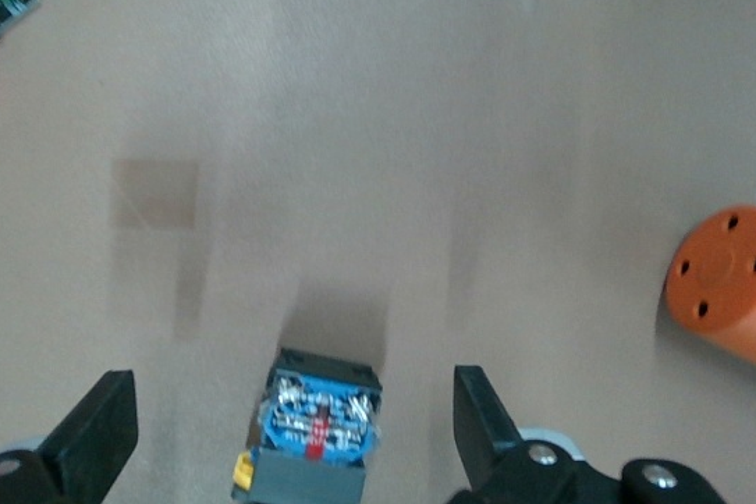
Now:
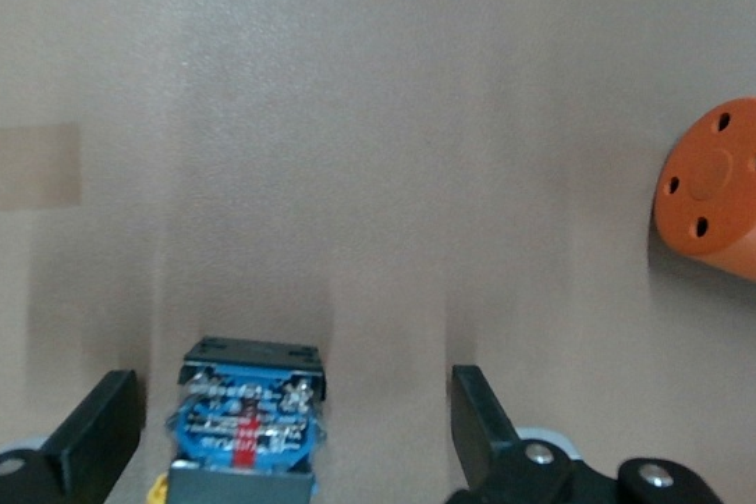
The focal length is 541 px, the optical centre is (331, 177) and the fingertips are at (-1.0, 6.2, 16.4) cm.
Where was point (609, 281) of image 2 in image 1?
[620, 340]
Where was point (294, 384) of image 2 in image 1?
[358, 397]
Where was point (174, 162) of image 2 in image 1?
[271, 202]
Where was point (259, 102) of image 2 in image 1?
[344, 159]
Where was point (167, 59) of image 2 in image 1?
[272, 116]
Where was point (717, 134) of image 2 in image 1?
[726, 232]
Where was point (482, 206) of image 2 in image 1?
[520, 264]
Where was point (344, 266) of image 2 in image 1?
[400, 301]
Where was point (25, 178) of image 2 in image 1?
[151, 203]
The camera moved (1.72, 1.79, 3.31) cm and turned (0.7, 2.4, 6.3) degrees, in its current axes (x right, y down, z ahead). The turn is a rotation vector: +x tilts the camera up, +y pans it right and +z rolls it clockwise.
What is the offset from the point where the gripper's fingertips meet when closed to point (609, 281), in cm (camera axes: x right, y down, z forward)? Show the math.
In image 1: (620, 340)
Lens distortion: small
Without the rotation = (620, 340) rotated by (-0.7, -2.4, -6.3) degrees = (608, 313)
Disparity in y = 313 - 281 = 32 px
Pixels from centre = 313 - 177 = 136 px
Depth = (focal length * move down - pixels from centre * move ahead) / disparity = (541 * 1.79 - 136 * 3.31) / 32 = (968.39 - 450.16) / 32 = 518.23 / 32 = 16.2 cm
Right of the camera = (x - centre x) * depth / focal length = (609 - 331) * 16.2 / 541 = 8.3 cm
Down from the camera = (y - centre y) * depth / focal length = (281 - 177) * 16.2 / 541 = 3.1 cm
From the fingertips = (right, down, depth) - fingertips = (8.3, 3.1, 16.2) - (-1.0, 6.2, 16.4) = (9.3, -3.1, -0.2) cm
Would closing now pinch that exact spot? no
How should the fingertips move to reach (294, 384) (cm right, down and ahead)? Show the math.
In image 1: (358, 397)
Lens distortion: small
Without the rotation = (358, 397) rotated by (-0.7, -2.4, -6.3) degrees = (360, 401)
Disparity in x = 360 - 294 = 66 px
Pixels from centre = 360 - 331 = 29 px
Depth = (focal length * move right - pixels from centre * move ahead) / disparity = (541 * 1.72 - 29 * 3.31) / 66 = (930.52 - 95.99) / 66 = 834.53 / 66 = 12.6 cm
Right of the camera = (x - centre x) * depth / focal length = (294 - 331) * 12.6 / 541 = -0.9 cm
Down from the camera = (y - centre y) * depth / focal length = (384 - 177) * 12.6 / 541 = 4.8 cm
From the fingertips = (right, down, depth) - fingertips = (-0.9, 4.8, 12.6) - (-1.0, 6.2, 16.4) = (0.1, -1.4, -3.8) cm
Would closing now pinch that exact spot? maybe
